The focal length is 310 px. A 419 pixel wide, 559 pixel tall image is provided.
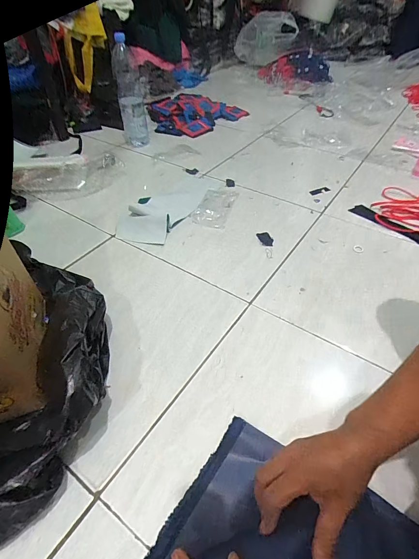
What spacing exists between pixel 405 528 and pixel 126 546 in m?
0.33

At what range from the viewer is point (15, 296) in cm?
45.9

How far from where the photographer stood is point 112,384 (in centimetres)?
50.9

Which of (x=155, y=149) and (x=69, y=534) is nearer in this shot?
(x=69, y=534)

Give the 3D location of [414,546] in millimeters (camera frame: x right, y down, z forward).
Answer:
(234, 305, 358)

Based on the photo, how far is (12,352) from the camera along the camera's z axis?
42.0 cm

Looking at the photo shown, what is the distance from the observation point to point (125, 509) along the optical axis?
0.40 metres

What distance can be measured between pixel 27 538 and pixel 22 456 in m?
0.10

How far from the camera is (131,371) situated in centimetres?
53.4

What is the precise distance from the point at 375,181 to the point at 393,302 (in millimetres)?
500

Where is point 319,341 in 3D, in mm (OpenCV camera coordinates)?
(201, 113, 574)

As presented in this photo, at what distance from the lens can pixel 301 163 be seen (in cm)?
104.5

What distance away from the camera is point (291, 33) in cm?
168.8

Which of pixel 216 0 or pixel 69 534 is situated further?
pixel 216 0

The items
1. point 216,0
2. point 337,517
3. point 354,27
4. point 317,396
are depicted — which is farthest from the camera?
point 354,27

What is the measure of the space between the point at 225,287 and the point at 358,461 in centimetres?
39.9

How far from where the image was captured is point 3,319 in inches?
16.06

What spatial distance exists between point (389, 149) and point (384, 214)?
0.46 meters

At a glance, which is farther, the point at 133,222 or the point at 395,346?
the point at 133,222

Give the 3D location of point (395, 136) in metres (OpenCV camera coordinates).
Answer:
(0.718, -0.552, 1.211)

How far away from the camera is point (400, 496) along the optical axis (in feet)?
1.34

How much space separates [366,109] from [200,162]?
0.90 metres

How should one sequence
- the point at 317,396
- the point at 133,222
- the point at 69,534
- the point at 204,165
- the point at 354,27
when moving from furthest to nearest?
the point at 354,27, the point at 204,165, the point at 133,222, the point at 317,396, the point at 69,534
